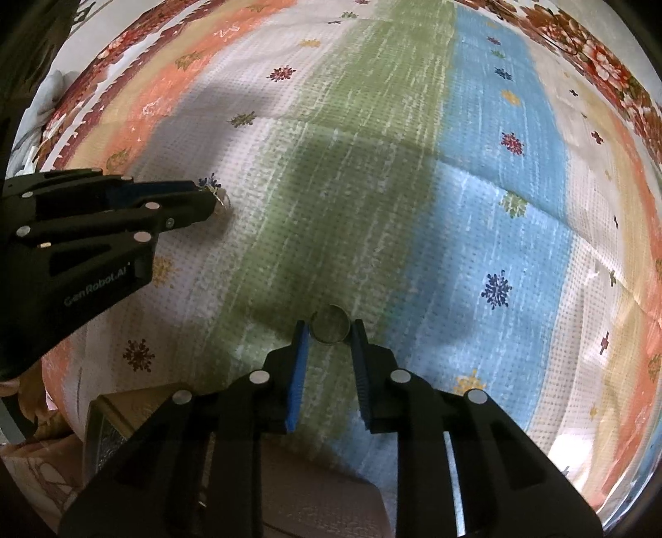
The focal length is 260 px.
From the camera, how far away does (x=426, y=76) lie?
0.157 metres

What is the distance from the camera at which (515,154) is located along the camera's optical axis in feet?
0.452

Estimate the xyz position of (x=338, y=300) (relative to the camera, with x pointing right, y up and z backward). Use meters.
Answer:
(0.004, -0.016, -0.128)

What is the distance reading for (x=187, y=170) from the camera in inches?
5.78

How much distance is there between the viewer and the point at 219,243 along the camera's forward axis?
136 mm

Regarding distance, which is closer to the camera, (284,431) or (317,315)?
(284,431)

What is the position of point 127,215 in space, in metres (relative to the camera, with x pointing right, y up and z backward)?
(-0.079, 0.020, -0.074)

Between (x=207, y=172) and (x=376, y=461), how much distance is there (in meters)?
0.203

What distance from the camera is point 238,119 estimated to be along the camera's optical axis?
0.502 ft

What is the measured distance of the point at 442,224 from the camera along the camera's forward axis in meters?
0.132

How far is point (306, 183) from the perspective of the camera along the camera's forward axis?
0.460ft

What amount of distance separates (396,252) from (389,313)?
0.032m

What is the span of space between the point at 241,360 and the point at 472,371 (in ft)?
0.411

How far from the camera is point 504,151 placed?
13.9cm

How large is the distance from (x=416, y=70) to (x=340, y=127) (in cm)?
10.2

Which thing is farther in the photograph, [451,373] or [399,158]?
[399,158]
